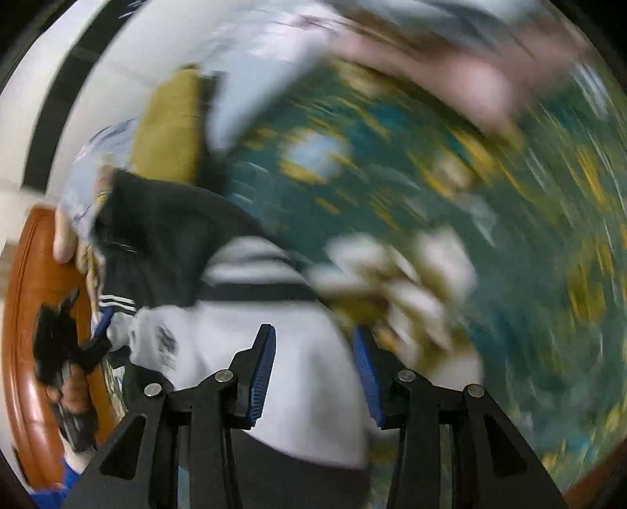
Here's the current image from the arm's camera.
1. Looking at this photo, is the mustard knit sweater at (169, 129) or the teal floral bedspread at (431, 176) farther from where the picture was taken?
The mustard knit sweater is further away.
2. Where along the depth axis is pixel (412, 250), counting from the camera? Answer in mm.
About 160 mm from the camera.
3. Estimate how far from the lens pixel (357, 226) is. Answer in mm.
187 mm, roughly.
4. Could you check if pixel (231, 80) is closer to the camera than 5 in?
no
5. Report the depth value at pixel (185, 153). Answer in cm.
Its depth is about 24.4 cm.
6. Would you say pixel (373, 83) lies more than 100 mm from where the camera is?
yes
